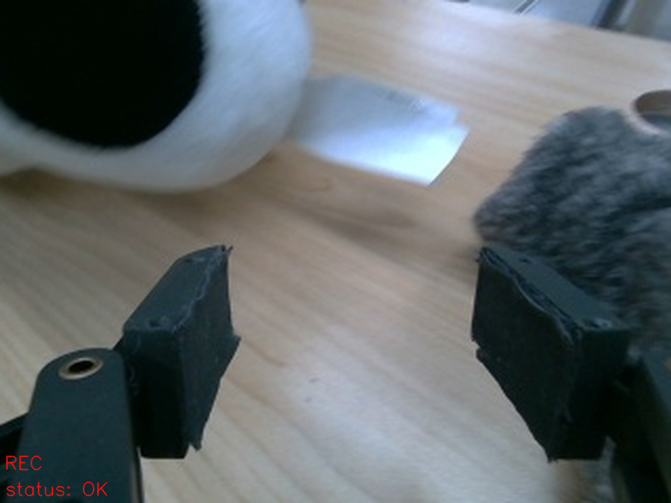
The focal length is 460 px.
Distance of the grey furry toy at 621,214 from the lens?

Approximately 15.2 cm.

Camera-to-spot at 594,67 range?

Approximately 30.9 cm.

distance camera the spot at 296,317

Approximately 19.4 cm.

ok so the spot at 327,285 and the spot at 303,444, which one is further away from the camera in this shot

The spot at 327,285.

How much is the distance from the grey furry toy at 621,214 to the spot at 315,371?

Approximately 12.0 cm.

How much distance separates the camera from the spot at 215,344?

Approximately 8.1 cm.

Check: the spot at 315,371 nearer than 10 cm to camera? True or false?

False.

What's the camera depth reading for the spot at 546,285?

Approximately 7.7 cm.

